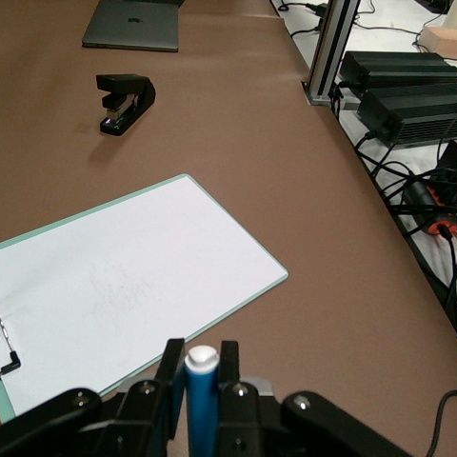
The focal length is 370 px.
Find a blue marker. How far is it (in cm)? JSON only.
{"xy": [202, 359], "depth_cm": 13.8}
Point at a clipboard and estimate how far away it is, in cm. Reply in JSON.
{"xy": [91, 289], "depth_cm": 38.9}
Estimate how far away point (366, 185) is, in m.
0.574
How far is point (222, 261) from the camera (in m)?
0.436
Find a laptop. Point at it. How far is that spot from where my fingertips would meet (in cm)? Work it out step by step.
Where the fingertips would meet: pixel (204, 364), depth ≈ 16.4 cm
Laptop: pixel (122, 24), depth ≈ 89.1 cm
Ahead = object depth − fingertip depth = 89.1 − 16.4 = 72.7 cm
Right of the fingertips ≈ -24.9 cm
Down from the fingertips ≈ -56.2 cm
Straight-line distance = √(ahead² + right² + down²) = √(72.7² + (-24.9)² + (-56.2)²) = 95.2 cm
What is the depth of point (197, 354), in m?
0.141
